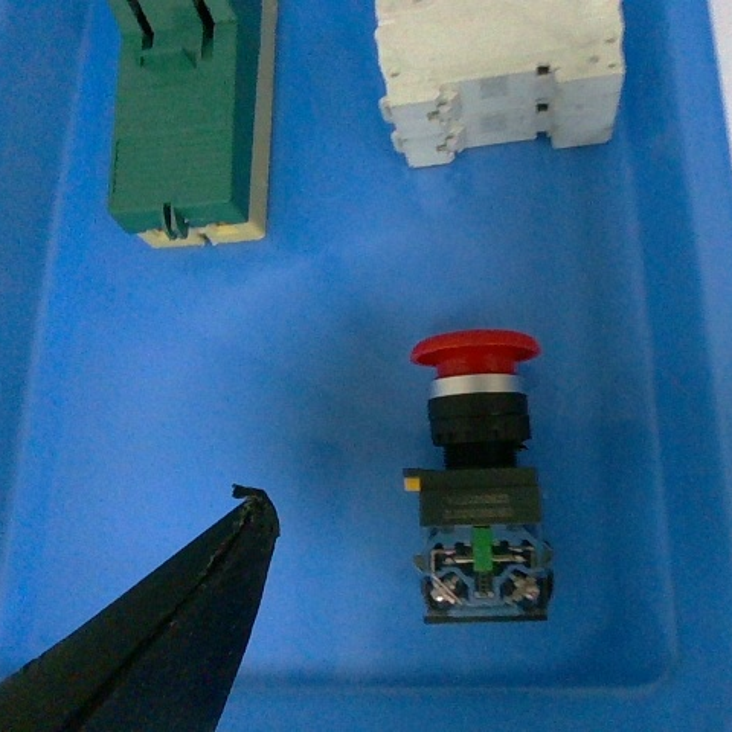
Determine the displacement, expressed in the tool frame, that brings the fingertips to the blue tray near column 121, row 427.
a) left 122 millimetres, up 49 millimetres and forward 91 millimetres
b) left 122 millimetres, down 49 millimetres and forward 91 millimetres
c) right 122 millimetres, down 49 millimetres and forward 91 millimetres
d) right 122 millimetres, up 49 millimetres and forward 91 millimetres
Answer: b) left 122 millimetres, down 49 millimetres and forward 91 millimetres
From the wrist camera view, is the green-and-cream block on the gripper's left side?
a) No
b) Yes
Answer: b) Yes
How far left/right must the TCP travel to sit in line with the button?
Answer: left 3 millimetres
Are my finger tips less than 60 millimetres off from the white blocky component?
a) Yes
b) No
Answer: b) No
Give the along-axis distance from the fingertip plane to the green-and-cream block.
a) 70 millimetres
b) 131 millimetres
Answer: b) 131 millimetres
